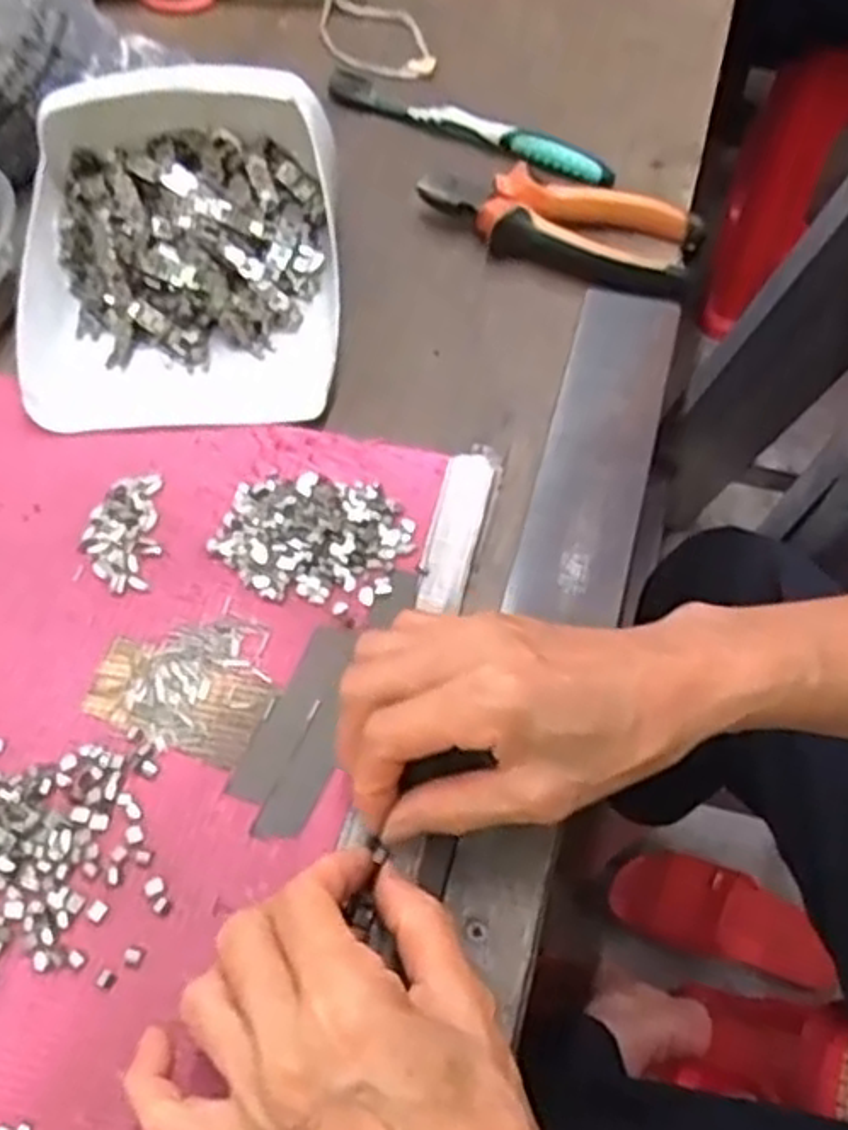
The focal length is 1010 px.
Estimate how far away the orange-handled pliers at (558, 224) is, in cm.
54.0
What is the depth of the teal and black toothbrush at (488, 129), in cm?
59.2
